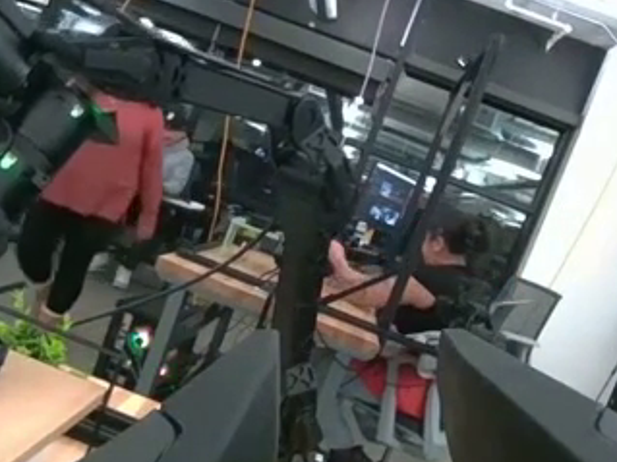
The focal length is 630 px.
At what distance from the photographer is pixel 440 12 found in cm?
445.3

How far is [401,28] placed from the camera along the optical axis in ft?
14.743

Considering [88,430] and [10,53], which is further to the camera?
[88,430]

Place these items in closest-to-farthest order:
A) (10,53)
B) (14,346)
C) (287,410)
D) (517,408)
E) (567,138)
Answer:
(517,408), (10,53), (14,346), (287,410), (567,138)

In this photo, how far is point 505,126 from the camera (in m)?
4.411

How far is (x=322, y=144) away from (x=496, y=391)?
1.729 ft

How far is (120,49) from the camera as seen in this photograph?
0.474 m

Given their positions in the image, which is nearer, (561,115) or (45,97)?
(45,97)

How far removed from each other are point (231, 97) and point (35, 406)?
0.978 ft

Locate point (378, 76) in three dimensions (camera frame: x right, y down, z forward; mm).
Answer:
(494, -1099, 4515)

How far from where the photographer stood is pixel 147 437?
6.6cm

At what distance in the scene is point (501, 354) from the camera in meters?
0.092

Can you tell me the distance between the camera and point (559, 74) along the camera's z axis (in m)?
4.329

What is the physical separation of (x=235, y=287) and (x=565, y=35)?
3440mm

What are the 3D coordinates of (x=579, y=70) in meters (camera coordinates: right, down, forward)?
(1.843, -1.090, 4.302)

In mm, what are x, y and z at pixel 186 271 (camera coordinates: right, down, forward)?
(-391, 132, 2008)

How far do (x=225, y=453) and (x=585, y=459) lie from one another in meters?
0.037

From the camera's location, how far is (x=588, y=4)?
13.353 ft

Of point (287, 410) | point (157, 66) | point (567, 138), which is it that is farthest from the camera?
point (567, 138)

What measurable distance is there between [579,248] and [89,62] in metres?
3.972

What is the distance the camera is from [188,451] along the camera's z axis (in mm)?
63

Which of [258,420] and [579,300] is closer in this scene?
[258,420]

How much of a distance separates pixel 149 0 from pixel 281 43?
1.049 metres
